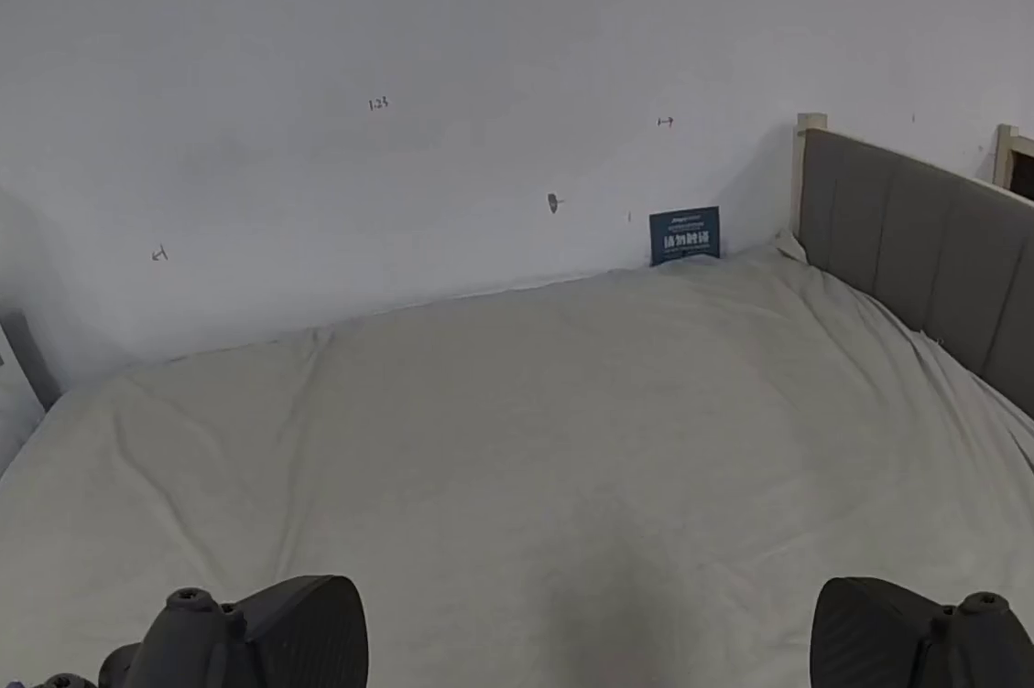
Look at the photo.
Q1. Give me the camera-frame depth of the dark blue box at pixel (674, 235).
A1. Its depth is about 1.228 m.

